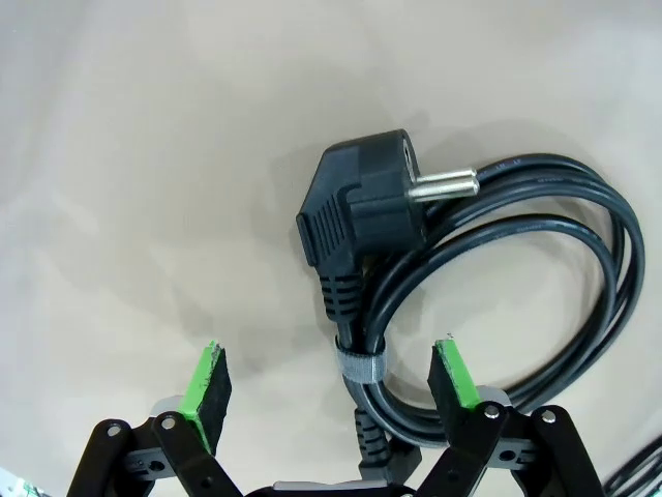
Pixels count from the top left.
The depth of the point at [59, 345] is 148 mm.
The estimated distance from the point at [241, 188] to the point at [371, 358] is 75 mm.
In camera coordinates, the point at [371, 358] has a depth of 131 mm.
Out of the point at [273, 431] and the point at [53, 280], closest to the camera is the point at [53, 280].
